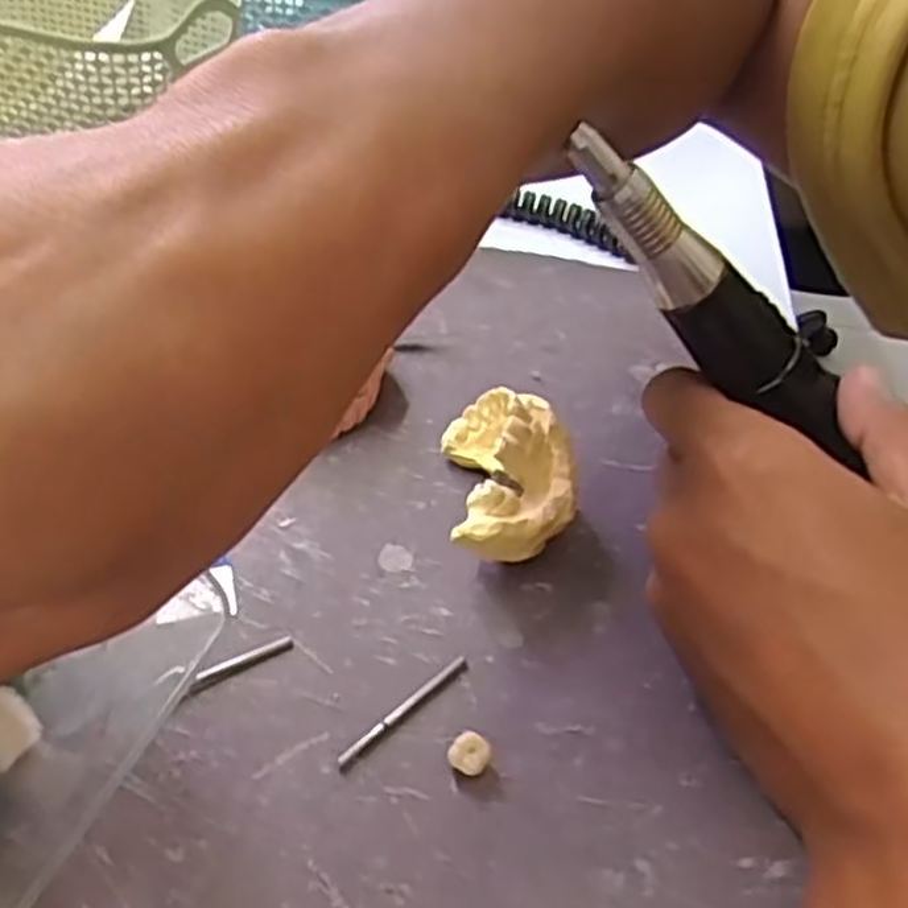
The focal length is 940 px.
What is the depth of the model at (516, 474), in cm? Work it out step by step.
Opposite edges: (505, 387), (505, 563)
True span ≈ 5.4 cm
Span in the image = 563 - 387 = 176 px
Depth = focal length × true span / span in the image = 940 × 5.4 / 176 = 28.8 cm
